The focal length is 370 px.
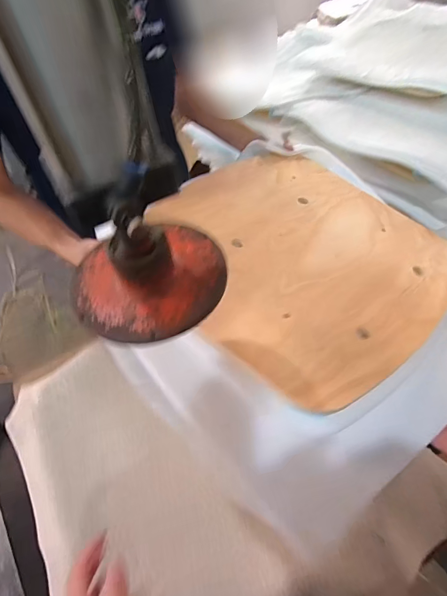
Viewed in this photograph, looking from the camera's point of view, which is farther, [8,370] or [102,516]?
[8,370]

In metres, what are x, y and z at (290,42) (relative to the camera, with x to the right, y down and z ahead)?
(0.279, -1.067, 1.561)

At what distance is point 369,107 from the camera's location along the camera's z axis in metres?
1.13

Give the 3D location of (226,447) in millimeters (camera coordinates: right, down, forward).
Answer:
(3, 177, 444)

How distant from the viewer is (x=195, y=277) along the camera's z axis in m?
0.34

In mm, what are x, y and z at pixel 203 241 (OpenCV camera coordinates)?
(-20, -56, 369)

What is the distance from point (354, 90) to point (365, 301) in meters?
1.00

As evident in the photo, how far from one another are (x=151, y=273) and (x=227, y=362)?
18.0 centimetres

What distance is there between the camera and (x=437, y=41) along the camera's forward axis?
1.35 m

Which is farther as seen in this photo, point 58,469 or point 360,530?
point 58,469

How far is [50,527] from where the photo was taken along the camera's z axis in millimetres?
587

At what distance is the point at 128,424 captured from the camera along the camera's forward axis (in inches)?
26.81

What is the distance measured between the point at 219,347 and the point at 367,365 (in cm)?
17.9

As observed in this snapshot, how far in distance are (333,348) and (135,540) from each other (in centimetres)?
41.7

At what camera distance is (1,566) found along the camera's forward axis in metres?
0.80

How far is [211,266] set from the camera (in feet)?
1.13

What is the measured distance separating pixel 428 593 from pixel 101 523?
119.6 cm

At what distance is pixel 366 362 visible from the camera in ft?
1.49

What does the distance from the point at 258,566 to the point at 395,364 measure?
0.34 meters

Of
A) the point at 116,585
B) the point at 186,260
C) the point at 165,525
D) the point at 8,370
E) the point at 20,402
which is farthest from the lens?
the point at 8,370

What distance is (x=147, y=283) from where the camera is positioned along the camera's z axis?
322mm

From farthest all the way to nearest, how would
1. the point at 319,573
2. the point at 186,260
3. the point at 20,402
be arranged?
the point at 20,402, the point at 319,573, the point at 186,260

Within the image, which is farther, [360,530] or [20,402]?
[20,402]
